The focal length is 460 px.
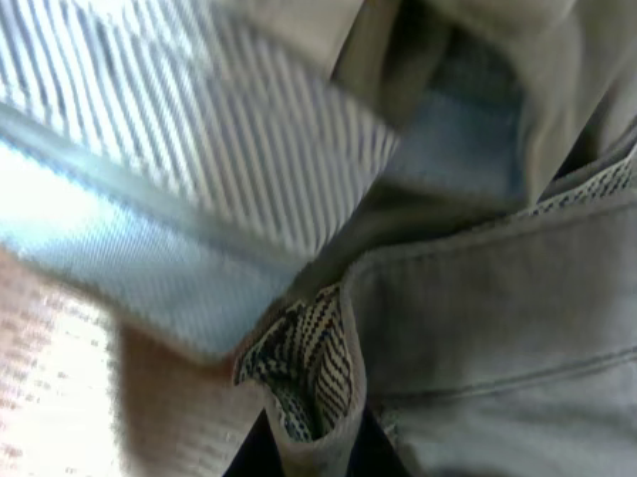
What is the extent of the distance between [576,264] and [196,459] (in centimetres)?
9.6

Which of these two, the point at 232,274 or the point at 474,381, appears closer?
the point at 232,274

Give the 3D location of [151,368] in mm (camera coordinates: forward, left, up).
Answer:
(96, 35, -27)

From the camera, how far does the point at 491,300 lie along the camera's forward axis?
0.101m

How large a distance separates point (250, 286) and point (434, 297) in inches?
1.99

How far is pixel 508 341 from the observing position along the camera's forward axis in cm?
10.6

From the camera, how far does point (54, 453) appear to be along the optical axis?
9.5 cm

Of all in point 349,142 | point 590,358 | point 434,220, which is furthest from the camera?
point 590,358

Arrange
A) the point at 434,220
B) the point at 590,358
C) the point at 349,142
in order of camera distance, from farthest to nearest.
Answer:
the point at 590,358 → the point at 434,220 → the point at 349,142

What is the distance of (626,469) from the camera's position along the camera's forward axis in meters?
0.122

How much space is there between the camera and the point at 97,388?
0.310 ft

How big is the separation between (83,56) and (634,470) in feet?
0.513

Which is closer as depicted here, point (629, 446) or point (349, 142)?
point (349, 142)

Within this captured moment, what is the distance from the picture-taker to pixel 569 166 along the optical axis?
98 mm

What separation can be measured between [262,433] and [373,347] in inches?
1.38

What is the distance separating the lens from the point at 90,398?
95 mm

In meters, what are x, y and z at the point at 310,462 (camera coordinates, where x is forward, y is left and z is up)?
(0.066, 0.001, -0.032)

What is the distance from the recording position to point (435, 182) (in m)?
0.079

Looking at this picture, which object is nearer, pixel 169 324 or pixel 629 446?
pixel 169 324

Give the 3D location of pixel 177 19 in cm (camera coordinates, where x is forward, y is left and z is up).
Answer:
(5.0, 1.5, 2.4)

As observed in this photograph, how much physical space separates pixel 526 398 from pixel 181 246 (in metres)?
0.095

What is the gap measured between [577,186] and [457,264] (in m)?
0.032

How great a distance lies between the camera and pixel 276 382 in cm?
9.2
